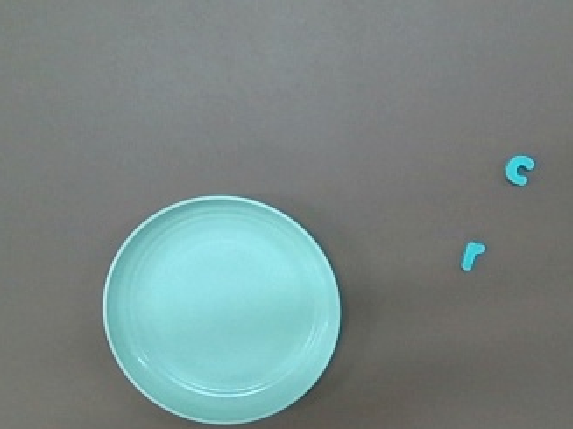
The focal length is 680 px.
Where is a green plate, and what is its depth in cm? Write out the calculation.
Pixel: (221, 296)
Edges: (104, 310), (339, 310)
Apparent span = 339 - 104 = 235 px
True span ≈ 19.7 cm
Distance from the camera = focal length × true span / apparent span = 680 × 19.7 / 235 = 57.0 cm
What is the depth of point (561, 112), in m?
0.571
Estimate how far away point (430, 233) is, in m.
0.588
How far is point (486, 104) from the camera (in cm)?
56.7
